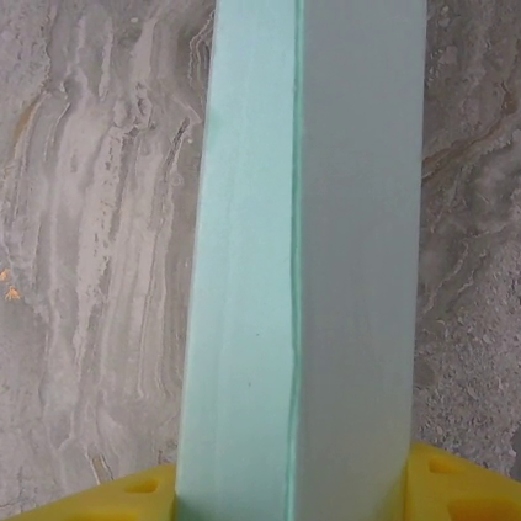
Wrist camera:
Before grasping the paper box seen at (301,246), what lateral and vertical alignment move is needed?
0.00 m right, then 0.05 m up

